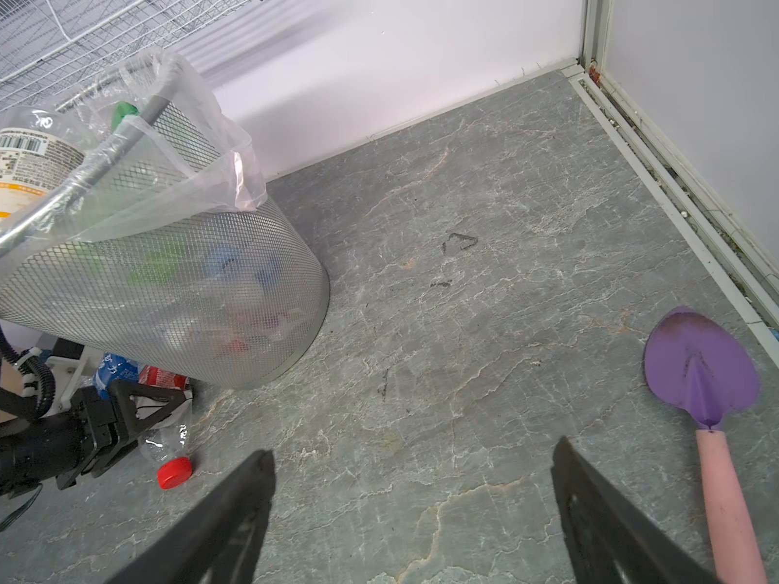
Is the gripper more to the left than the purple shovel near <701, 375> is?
Yes.
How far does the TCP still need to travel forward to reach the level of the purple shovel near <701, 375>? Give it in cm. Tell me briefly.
Close to 14.0 centimeters.
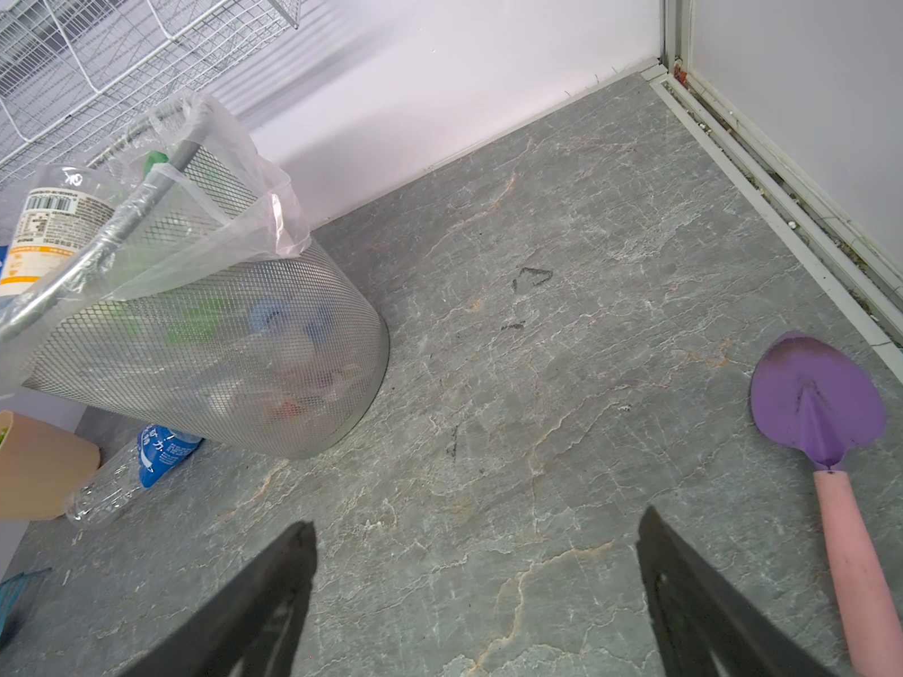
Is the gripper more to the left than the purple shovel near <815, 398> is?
Yes.
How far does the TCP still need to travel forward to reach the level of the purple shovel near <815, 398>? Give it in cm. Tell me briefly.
Close to 15.1 centimeters.
